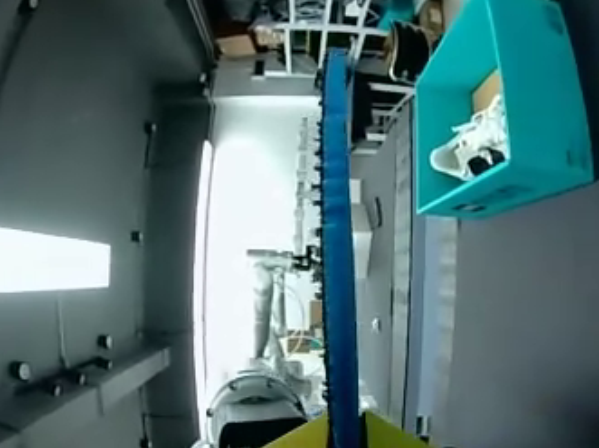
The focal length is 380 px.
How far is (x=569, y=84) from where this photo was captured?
0.39 meters

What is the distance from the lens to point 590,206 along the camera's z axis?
38.3 centimetres

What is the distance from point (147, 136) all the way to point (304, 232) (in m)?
2.62

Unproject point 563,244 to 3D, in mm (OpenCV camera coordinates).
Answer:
(366, 19, 439)

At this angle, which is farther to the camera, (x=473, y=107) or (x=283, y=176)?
(x=283, y=176)

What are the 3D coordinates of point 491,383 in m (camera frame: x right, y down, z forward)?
(0.362, 0.301, 0.610)

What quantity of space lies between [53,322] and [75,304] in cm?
43.1

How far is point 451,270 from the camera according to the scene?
876 millimetres

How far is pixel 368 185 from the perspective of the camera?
2163mm

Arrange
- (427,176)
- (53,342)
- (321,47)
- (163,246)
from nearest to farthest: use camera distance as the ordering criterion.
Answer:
1. (427,176)
2. (53,342)
3. (321,47)
4. (163,246)

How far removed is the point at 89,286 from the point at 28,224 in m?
1.08

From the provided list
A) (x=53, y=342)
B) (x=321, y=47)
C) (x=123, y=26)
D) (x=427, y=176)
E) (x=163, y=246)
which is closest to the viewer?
(x=427, y=176)

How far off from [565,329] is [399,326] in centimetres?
96.9

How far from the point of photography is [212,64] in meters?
5.20

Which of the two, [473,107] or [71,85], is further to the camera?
[71,85]

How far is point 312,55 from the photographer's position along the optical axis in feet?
15.59

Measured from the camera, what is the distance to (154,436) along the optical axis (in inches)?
181.43

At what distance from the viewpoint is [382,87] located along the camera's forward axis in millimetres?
3680

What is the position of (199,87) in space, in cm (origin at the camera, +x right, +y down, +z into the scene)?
(-147.8, -200.5, 518.8)

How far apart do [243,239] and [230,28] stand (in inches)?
111.40

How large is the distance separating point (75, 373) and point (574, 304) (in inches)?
149.36

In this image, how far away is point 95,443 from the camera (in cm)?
311.6
